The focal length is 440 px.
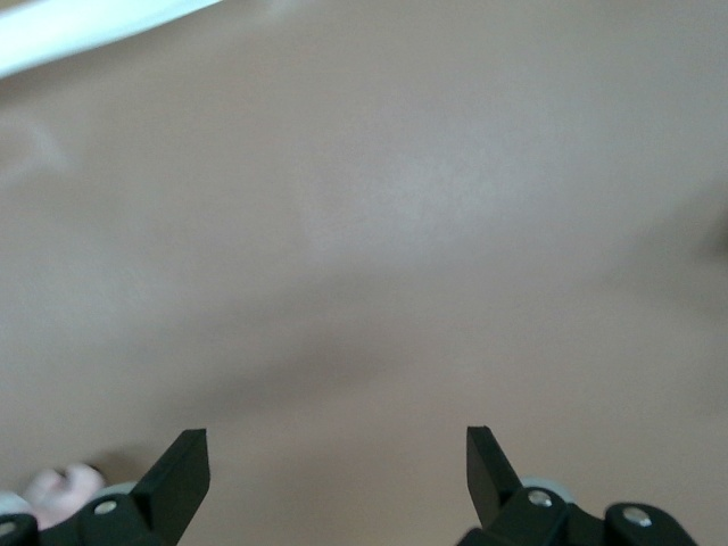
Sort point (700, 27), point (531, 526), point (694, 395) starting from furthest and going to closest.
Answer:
point (694, 395) → point (700, 27) → point (531, 526)

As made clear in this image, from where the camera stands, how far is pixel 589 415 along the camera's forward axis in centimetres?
57.4

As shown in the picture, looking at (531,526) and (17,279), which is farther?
(17,279)

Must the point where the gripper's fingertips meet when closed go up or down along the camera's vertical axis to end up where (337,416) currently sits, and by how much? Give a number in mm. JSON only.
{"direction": "down", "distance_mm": 130}

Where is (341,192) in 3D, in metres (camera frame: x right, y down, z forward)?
(-0.032, -0.104, 0.562)

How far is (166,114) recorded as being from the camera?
1.841 ft

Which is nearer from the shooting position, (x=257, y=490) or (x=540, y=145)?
(x=540, y=145)

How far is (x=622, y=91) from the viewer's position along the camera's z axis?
53.6 centimetres

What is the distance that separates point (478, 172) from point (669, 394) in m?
0.381

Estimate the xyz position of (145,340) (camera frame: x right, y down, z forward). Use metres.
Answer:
(-0.298, 0.089, 0.588)

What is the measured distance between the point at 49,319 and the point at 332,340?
1.266ft

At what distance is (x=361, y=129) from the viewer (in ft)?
1.816

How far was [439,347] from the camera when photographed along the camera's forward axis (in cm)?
57.4

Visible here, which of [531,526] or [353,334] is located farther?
[353,334]

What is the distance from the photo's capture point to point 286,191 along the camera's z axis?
56.4cm

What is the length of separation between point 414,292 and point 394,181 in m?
0.144

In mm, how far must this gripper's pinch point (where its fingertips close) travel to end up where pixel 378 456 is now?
465

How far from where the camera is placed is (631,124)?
21.22 inches

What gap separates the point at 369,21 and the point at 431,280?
33.3cm

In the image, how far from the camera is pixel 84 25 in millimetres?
554

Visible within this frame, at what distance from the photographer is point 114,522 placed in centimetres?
9.8

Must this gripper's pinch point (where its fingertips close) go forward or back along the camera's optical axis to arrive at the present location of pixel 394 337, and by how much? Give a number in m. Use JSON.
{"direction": "forward", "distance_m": 0.411}

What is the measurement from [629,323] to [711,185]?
19.6 centimetres

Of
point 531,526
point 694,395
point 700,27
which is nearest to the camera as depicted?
point 531,526

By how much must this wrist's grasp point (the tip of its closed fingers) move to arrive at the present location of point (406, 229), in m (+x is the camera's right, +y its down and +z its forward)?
(0.062, -0.118, 0.399)

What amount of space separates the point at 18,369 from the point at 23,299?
0.097 metres

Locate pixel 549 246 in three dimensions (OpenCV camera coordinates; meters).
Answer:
(0.232, -0.036, 0.557)
